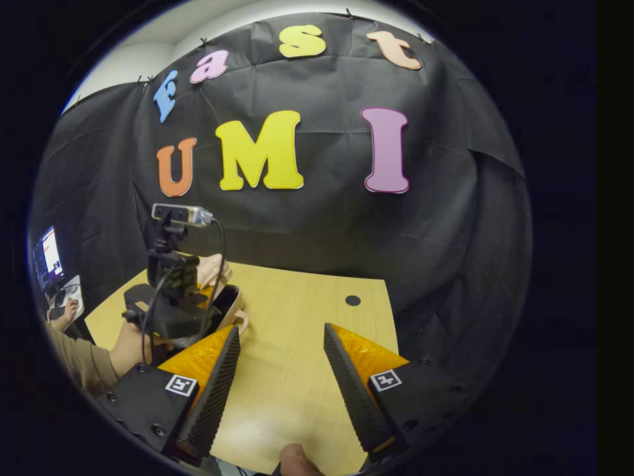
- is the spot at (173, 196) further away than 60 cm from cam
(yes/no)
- yes
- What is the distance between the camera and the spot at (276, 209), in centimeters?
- Measured from the camera, the spot at (276, 209) is 79.5 cm away.
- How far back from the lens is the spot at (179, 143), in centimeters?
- The distance from the camera to the spot at (179, 143) is 75.2 cm.
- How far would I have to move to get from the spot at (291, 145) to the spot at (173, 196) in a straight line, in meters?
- The spot at (291, 145) and the spot at (173, 196) are 0.644 m apart.
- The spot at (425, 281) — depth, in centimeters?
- Looking through the camera, the spot at (425, 281) is about 81.4 cm away.
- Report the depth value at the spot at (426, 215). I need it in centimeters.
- The spot at (426, 215) is at a depth of 71.3 cm.
